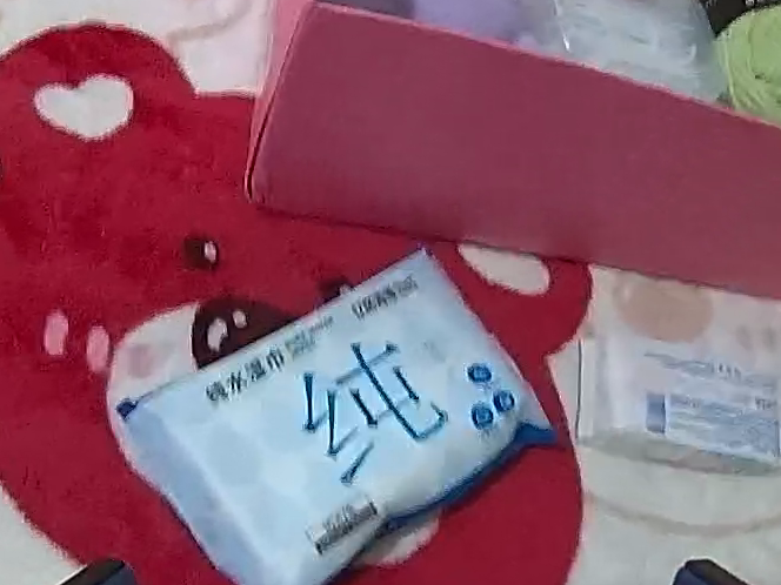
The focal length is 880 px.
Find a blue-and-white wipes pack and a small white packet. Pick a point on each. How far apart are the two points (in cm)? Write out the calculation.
Blue-and-white wipes pack: pixel (372, 410), depth ≈ 27.2 cm
Small white packet: pixel (653, 399), depth ≈ 31.0 cm
Difference in the image plane ≈ 10.1 cm
Depth difference = 31.0 - 27.2 = 3.8 cm
Straight-line distance = √(difference in the image plane² + depth difference²) = √(10.1² + 3.8²) = 10.8 cm
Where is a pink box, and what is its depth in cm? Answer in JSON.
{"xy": [398, 125], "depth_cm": 25.9}
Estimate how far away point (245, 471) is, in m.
0.25
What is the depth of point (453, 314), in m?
0.29
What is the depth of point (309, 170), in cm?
28.3
